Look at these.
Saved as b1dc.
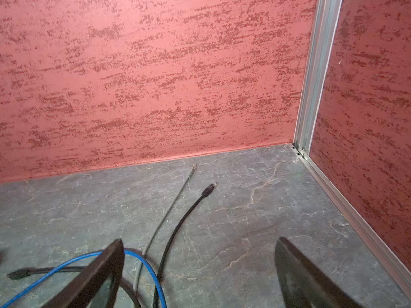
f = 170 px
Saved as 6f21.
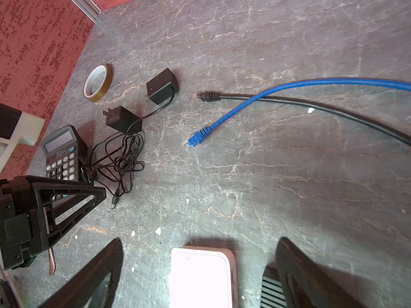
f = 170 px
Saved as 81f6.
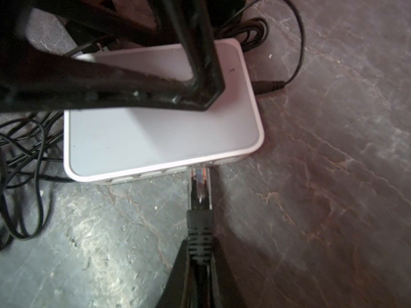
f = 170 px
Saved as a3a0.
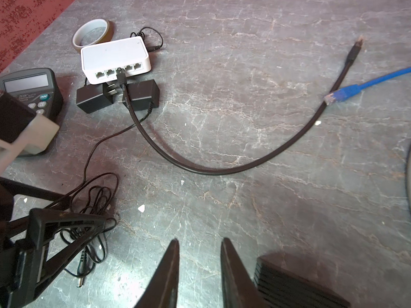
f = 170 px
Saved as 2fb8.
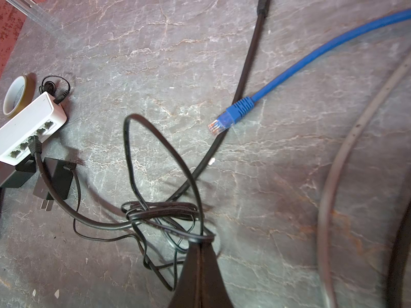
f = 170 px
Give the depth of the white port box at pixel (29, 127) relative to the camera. 24.8 centimeters
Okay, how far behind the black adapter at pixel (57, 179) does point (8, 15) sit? 25.4 centimeters
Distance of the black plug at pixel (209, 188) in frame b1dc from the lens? 39.6 centimeters
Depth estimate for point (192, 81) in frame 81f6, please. 6.7 centimeters
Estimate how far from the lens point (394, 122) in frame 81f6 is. 13.1 centimeters
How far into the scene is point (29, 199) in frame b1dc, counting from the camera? 46.1 centimeters
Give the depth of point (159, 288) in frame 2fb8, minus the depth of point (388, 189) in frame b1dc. -14.7 centimeters
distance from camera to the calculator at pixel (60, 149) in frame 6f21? 36.8 centimeters
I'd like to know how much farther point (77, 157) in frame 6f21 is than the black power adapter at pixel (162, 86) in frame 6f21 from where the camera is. 6.2 centimeters
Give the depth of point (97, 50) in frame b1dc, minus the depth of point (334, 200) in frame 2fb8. 24.9 centimeters
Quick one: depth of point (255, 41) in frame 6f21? 25.8 centimeters
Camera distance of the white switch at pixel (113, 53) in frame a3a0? 28.0 centimeters
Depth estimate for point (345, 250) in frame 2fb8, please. 11.8 centimeters
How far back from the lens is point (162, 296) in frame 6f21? 21.9 centimeters
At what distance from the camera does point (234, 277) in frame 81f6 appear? 9.9 centimeters
